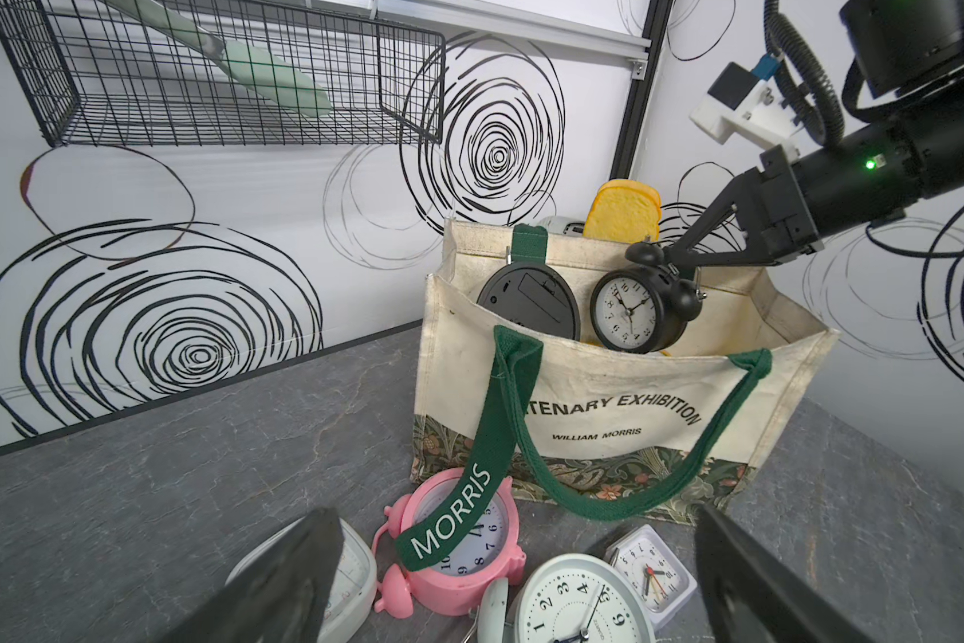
Could you tell me how far to the left or right the pink twin-bell clock at pixel <447, 592> is from the fingers? (in cm)
left: 5.4
Could you tell me how far to the left or right the small black twin-bell alarm clock at pixel <637, 310> is from the fingers? (in cm)
right: 11.0
how much further does the gripper need to advance to be level with the small black twin-bell alarm clock at pixel <637, 310>
(in cm)
24.9
Up-down offset from the TCP line to the pink twin-bell clock at pixel <447, 592>, per the wrist camera? (in cm)
down: 23.6
if the hand moves 7 centimetres straight ahead, does it still fall short of the pink twin-bell clock at pixel <447, 592>
Yes.
